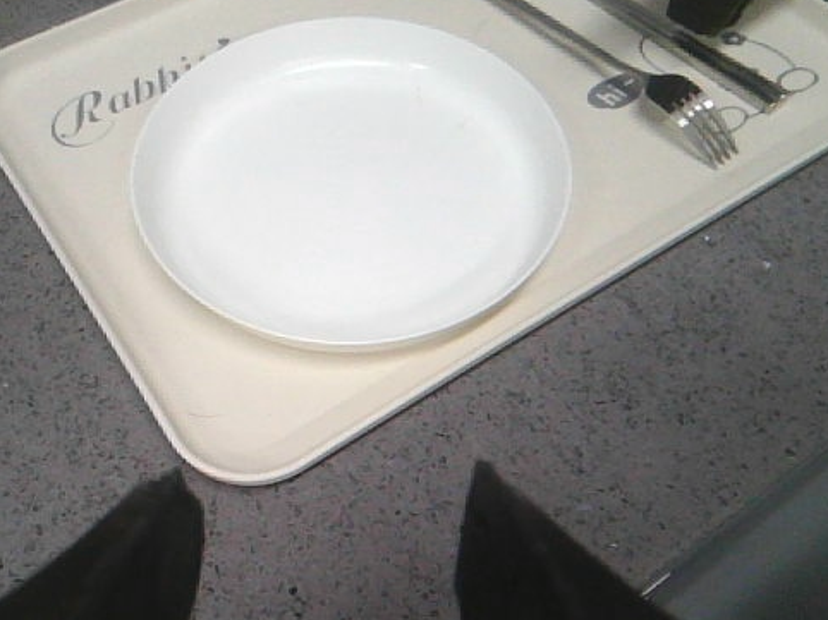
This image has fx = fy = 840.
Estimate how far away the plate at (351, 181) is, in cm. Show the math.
Real span: about 18.2 cm
Edge pixels: (131, 183), (569, 183)
Apparent span = 569 - 131 = 438 px
Depth = focal length * real span / apparent span = 840 * 18.2 / 438 = 34.9 cm
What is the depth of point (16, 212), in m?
0.370
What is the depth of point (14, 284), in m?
0.349
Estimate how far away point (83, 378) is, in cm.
32.4
